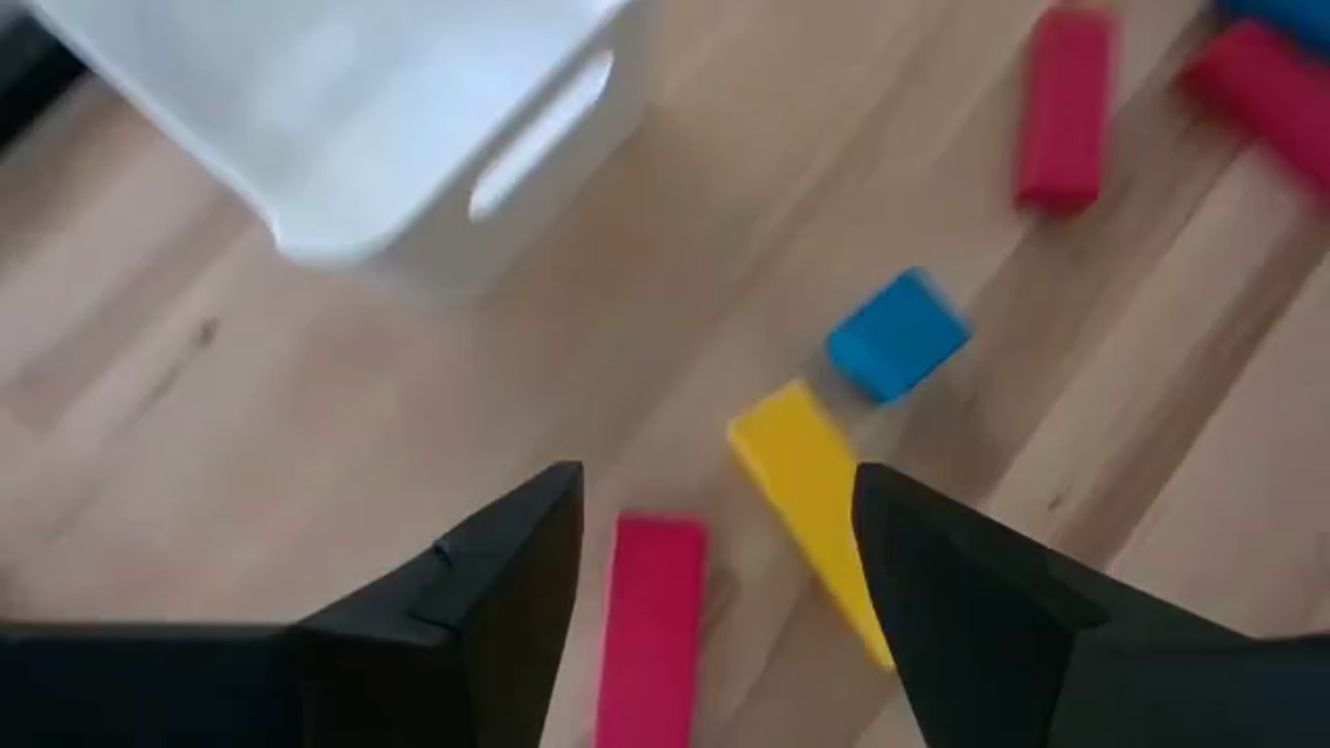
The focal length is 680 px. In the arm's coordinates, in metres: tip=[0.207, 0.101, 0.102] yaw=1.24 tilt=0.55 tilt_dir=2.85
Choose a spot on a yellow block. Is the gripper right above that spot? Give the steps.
Yellow block: at (786, 443)
Going straight down, the gripper lands at: (709, 509)
Offset right in the image ≈ 0.025 m
Offset up in the image ≈ 0.021 m
Image right, in the arm's axes = (cos(yaw), sin(yaw)) = (cos(1.24), sin(1.24)) = (0.325, 0.946)
Image up, in the arm's axes = (-sin(yaw), cos(yaw)) = (-0.946, 0.325)
Move = offset right × image right + offset up × image up = 0.025 × (0.325, 0.946) + 0.021 × (-0.946, 0.325) = (-0.012, 0.030) m
New position = tip + move = (0.207, 0.101) + (-0.012, 0.030) = (0.195, 0.131) m
Length of the move = √((-0.012)² + 0.030²) = 0.032 m
Lined up (within 0.02 m)? 0.032 ≥ 0.02, so no
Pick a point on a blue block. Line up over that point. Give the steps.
Blue block: at (902, 333)
Going straight down, the gripper lands at: (709, 509)
Offset right in the image ≈ 0.060 m
Offset up in the image ≈ 0.053 m
Image right, in the arm's axes = (cos(yaw), sin(yaw)) = (cos(1.24), sin(1.24)) = (0.325, 0.946)
Image up, in the arm's axes = (-sin(yaw), cos(yaw)) = (-0.946, 0.325)
Move = offset right × image right + offset up × image up = 0.060 × (0.325, 0.946) + 0.053 × (-0.946, 0.325) = (-0.031, 0.074) m
New position = tip + move = (0.207, 0.101) + (-0.031, 0.074) = (0.176, 0.175) m
Length of the move = √((-0.031)² + 0.074²) = 0.080 m
Already lined up (within 0.02 m)? 0.080 ≥ 0.02, so no
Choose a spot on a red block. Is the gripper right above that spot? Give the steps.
Red block: at (1065, 136)
Going straight down, the gripper lands at: (709, 509)
Offset right in the image ≈ 0.127 m
Offset up in the image ≈ 0.129 m
Image right, in the arm's axes = (cos(yaw), sin(yaw)) = (cos(1.24), sin(1.24)) = (0.325, 0.946)
Image up, in the arm's axes = (-sin(yaw), cos(yaw)) = (-0.946, 0.325)
Move = offset right × image right + offset up × image up = 0.127 × (0.325, 0.946) + 0.129 × (-0.946, 0.325) = (-0.081, 0.162) m
New position = tip + move = (0.207, 0.101) + (-0.081, 0.162) = (0.126, 0.263) m
Length of the move = √((-0.081)² + 0.162²) = 0.181 m
Lined up (within 0.02 m)? 0.181 ≥ 0.02, so no
